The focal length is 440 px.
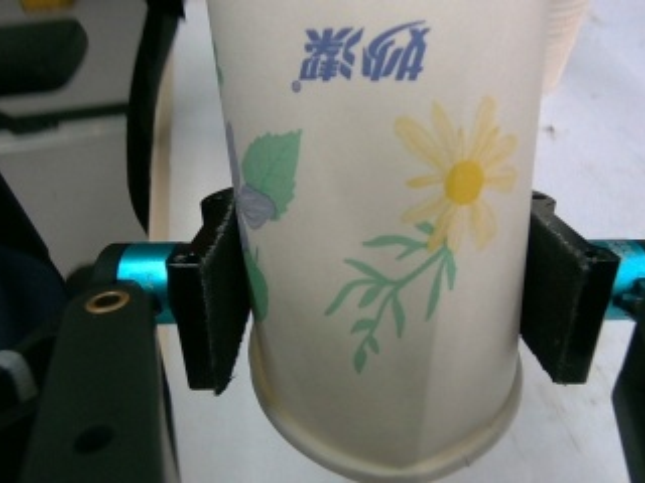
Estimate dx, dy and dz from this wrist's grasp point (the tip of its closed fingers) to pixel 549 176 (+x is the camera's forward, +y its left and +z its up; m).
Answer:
(0.156, -0.129, 0.047)

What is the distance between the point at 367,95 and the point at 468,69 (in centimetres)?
1.6

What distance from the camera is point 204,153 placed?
30.5 centimetres

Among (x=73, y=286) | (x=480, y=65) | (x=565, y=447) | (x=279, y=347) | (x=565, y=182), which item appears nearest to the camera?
(x=480, y=65)

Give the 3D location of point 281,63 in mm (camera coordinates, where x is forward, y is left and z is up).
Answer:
(68, 6, 28)

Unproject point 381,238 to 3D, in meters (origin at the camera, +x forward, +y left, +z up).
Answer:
(0.073, -0.010, 0.001)

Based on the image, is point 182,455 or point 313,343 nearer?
point 313,343

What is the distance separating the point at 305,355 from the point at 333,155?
0.039 meters

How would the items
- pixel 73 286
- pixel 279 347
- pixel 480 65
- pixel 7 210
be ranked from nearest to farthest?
pixel 480 65 → pixel 279 347 → pixel 73 286 → pixel 7 210

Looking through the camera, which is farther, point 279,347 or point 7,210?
point 7,210

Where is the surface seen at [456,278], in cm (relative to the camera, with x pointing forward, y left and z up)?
(7.6, -2.4, -0.7)

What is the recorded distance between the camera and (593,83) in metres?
0.325

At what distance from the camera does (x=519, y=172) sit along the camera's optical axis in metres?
0.076

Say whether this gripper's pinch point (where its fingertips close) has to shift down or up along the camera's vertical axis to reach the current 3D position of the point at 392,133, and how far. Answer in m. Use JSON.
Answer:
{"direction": "up", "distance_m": 0.023}

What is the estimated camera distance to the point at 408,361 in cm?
8.0

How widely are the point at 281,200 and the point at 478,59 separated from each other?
3.8 centimetres

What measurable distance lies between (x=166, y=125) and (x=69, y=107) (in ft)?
4.489

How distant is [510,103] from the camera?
0.230ft

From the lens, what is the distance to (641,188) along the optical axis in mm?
256

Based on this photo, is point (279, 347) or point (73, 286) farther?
point (73, 286)

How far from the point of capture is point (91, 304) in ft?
0.235

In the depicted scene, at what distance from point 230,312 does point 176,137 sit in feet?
0.853

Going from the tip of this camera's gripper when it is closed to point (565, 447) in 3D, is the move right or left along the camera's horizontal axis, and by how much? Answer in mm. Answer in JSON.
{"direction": "right", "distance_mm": 86}

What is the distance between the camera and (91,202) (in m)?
1.213

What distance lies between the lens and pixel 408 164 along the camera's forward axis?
0.069m

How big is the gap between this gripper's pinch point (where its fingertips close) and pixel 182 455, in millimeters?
132

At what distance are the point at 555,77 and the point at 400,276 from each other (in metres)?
0.313
